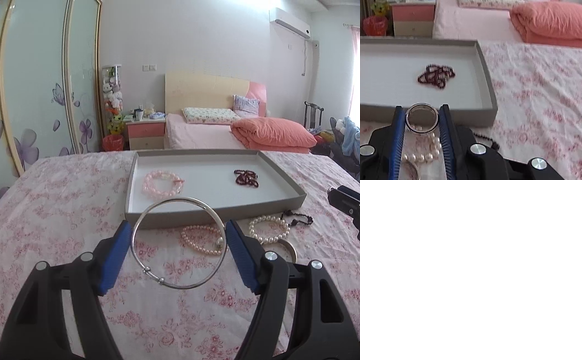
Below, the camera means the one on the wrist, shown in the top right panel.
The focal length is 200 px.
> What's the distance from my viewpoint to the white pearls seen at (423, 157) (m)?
0.215
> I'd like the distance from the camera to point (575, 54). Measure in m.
0.489
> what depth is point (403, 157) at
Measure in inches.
8.5
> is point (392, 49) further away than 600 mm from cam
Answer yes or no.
No.
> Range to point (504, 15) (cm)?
165.2
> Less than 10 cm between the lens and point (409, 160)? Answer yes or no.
No.
